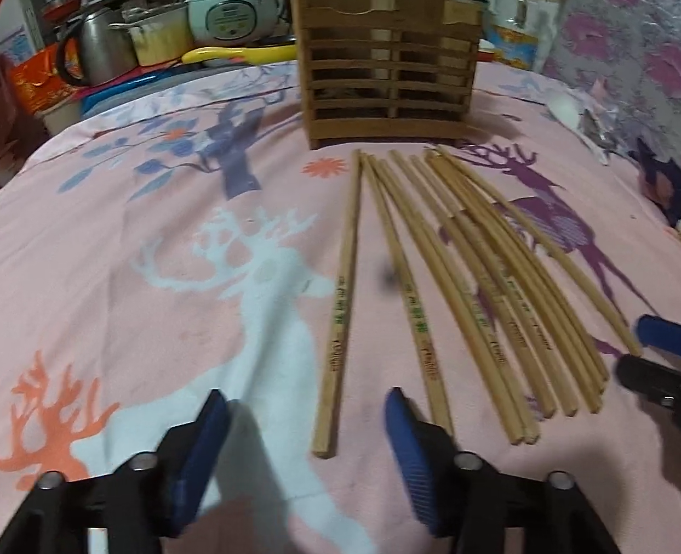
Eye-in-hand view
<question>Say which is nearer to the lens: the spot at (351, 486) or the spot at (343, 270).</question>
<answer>the spot at (351, 486)</answer>
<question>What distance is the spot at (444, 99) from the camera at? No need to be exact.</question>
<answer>253 millimetres</answer>
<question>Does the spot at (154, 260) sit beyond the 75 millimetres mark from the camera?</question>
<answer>yep</answer>
